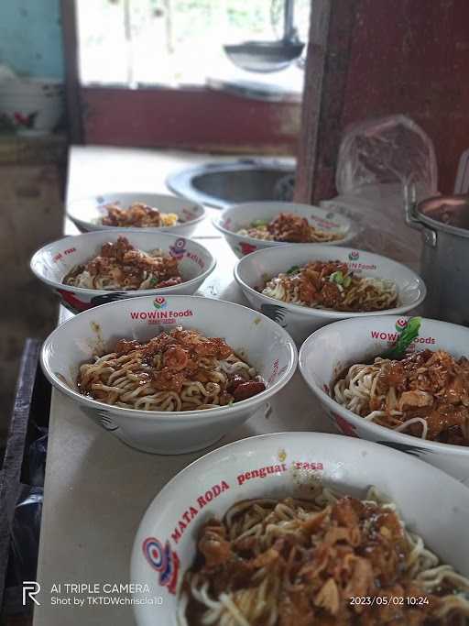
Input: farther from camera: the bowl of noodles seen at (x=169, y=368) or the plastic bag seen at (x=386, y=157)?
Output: Probably the plastic bag.
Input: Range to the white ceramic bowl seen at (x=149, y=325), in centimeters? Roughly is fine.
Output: Its depth is about 66 centimeters.
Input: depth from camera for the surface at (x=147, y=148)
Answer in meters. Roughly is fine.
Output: It's 1.44 meters away.
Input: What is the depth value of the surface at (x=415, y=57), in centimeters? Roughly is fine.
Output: 92 centimeters or so.
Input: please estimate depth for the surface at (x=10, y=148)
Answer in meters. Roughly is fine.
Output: Roughly 1.33 meters.
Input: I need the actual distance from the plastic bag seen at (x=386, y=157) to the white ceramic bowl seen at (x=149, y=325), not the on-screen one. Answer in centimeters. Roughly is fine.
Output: Looks like 44 centimeters.
